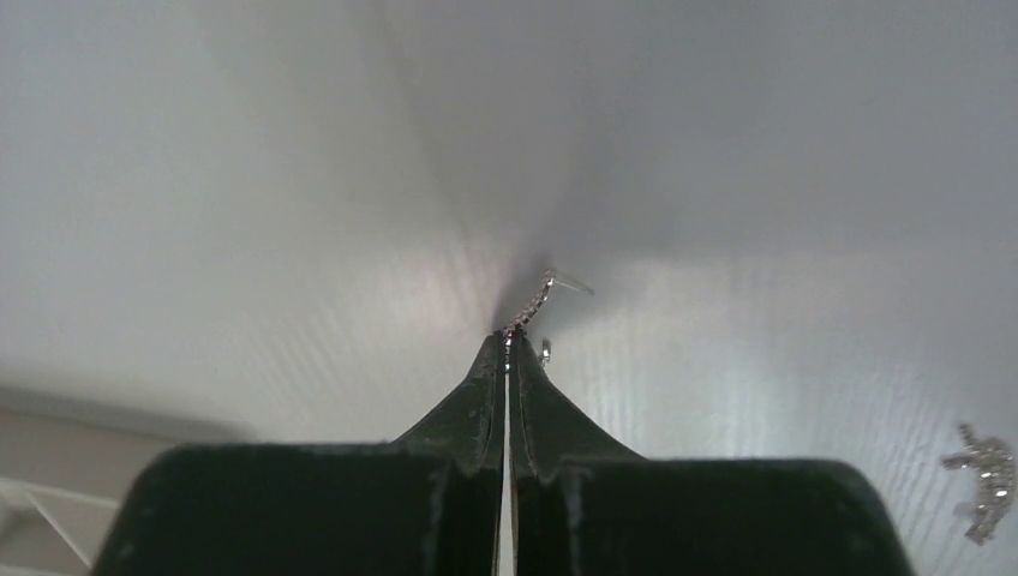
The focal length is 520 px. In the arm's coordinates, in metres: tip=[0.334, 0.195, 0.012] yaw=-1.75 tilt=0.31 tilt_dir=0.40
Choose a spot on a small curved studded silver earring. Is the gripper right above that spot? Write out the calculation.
Small curved studded silver earring: at (987, 456)
Going straight down, the gripper lands at: (509, 339)
Gap right in the picture ≈ 0.139 m
Gap up in the picture ≈ -0.024 m
Picture right, in the arm's axes = (cos(yaw), sin(yaw)) = (cos(-1.75), sin(-1.75)) = (-0.178, -0.984)
Picture up, in the arm's axes = (-sin(yaw), cos(yaw)) = (0.984, -0.178)
Move = gap right · picture right + gap up · picture up = 0.139 · (-0.178, -0.984) + (-0.024) · (0.984, -0.178) = (-0.048, -0.133) m
Goal = tip + move = (0.334, 0.195) + (-0.048, -0.133) = (0.286, 0.062) m
Length of the move = √((-0.048)² + (-0.133)²) = 0.141 m
Lined up (within 0.02 m)? 0.141 ≥ 0.02, so no
